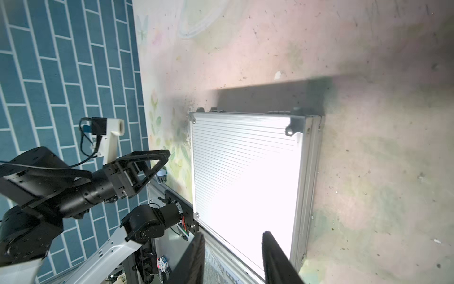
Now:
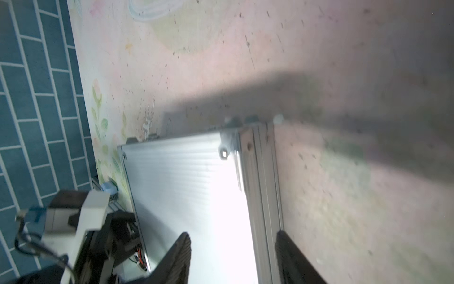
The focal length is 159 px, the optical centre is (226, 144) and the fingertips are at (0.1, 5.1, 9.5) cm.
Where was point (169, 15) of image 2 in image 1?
[206, 29]
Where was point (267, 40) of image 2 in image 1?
[266, 27]
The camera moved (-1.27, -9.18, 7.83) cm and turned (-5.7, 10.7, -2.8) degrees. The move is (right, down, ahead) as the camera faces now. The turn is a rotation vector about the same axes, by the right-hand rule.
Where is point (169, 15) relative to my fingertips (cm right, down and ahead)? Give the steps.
Same point in image 1: (206, 29)
Lens distortion: small, but non-square pixels can throw off triangulation
Estimated depth ≈ 20.6 cm
Right of the camera ≈ -7.4 cm
Down from the camera ≈ -15.7 cm
Offset = (right, down, depth) − fingertips = (-7.4, -15.7, 20.6) − (0.1, 5.1, 9.5) = (-7.5, -20.8, 11.1) cm
Would the fingertips close on that exact spot? no
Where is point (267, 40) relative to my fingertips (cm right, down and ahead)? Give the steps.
Same point in image 1: (266, 27)
Lens distortion: small, but non-square pixels can throw off triangulation
Estimated depth ≈ 14.5 cm
Right of the camera ≈ 3.7 cm
Down from the camera ≈ -8.8 cm
Offset = (right, down, depth) − fingertips = (3.7, -8.8, 14.5) − (0.1, 5.1, 9.5) = (3.6, -13.9, 5.0) cm
Would the fingertips close on that exact spot? no
